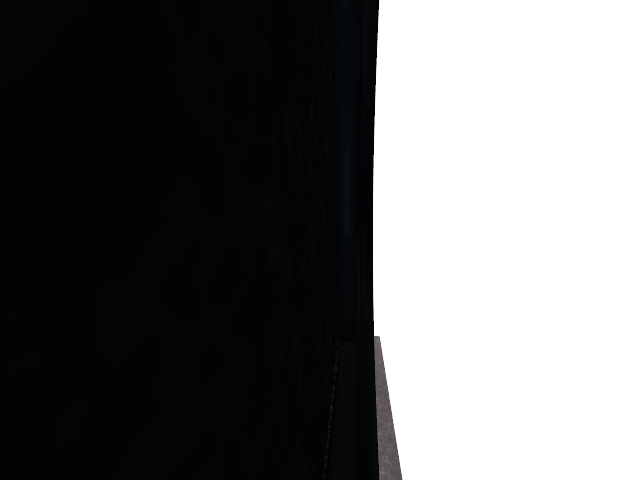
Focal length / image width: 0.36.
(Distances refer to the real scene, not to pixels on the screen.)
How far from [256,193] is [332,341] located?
971mm

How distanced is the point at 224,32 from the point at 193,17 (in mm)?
43

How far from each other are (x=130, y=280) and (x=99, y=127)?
63 mm

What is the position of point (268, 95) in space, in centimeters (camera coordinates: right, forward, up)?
(-5.9, 28.8, 16.6)

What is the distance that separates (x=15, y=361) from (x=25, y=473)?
35mm

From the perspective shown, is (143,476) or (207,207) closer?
(143,476)

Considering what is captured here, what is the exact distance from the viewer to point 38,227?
7.9 centimetres

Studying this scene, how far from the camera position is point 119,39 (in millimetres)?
106

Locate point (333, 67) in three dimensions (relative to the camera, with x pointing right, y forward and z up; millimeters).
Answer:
(61, 1141, 782)

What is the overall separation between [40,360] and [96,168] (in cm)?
6.8

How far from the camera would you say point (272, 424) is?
0.989 feet

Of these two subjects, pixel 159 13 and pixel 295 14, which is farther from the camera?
pixel 295 14

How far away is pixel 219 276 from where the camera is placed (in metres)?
0.184

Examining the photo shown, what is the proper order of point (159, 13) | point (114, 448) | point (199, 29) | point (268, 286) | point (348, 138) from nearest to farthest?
point (114, 448)
point (159, 13)
point (199, 29)
point (268, 286)
point (348, 138)

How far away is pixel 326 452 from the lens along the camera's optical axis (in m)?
0.860

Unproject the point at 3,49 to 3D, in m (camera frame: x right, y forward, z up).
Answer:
(-0.090, 0.071, 0.054)

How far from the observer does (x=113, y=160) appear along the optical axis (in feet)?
0.340

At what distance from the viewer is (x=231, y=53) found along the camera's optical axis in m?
0.202

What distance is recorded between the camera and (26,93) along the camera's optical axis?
7.6 cm

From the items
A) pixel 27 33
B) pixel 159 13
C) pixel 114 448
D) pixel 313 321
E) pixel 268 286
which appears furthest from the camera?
pixel 313 321

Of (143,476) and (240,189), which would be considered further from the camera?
(240,189)

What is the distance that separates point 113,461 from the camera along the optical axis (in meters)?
0.104

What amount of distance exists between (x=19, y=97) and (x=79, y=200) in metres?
0.032
